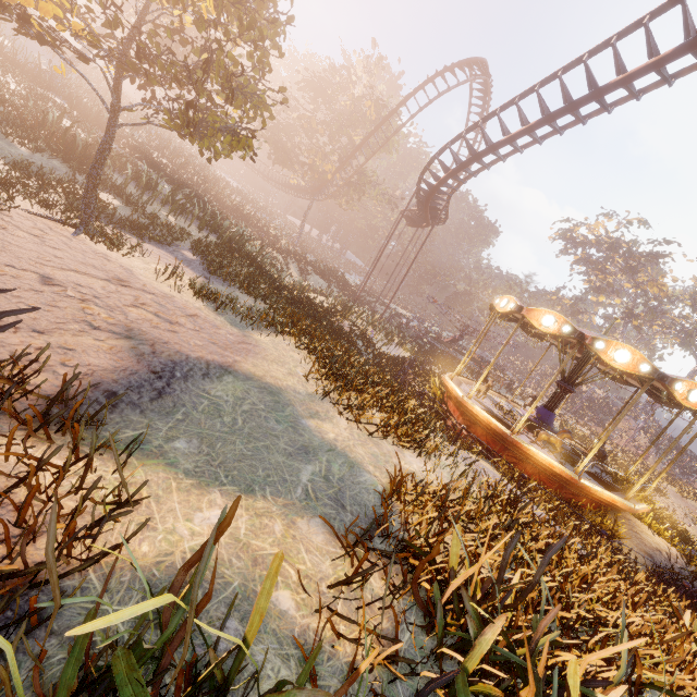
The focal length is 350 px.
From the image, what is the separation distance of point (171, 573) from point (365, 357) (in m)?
14.5

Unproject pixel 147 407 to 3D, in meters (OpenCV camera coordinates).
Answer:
(-2.12, 0.63, 3.67)

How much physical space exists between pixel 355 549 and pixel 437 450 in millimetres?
3771

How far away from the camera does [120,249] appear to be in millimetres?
7863

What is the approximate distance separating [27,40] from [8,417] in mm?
38128

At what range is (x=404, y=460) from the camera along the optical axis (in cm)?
564

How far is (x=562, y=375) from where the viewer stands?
43.1ft

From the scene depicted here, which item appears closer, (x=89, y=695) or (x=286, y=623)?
(x=89, y=695)

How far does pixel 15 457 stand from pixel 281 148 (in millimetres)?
40717

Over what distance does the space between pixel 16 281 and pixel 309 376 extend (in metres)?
4.49

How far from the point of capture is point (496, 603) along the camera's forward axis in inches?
137

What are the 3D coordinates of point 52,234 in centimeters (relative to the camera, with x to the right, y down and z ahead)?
(-566, -218, 668)

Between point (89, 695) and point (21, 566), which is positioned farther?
point (21, 566)

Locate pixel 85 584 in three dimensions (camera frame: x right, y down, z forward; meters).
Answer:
(-1.54, 1.38, 2.04)

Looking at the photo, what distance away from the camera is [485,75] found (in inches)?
1254

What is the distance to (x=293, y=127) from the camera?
37.1 metres

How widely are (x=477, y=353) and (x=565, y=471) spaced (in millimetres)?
51258

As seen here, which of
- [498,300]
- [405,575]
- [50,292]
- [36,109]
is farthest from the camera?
[36,109]

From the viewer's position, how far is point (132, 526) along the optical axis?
2479 millimetres

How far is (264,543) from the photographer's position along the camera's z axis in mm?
2896

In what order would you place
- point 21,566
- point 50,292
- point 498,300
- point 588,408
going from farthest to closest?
point 588,408 → point 498,300 → point 50,292 → point 21,566

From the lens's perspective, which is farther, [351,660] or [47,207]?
[47,207]

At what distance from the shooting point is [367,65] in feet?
123
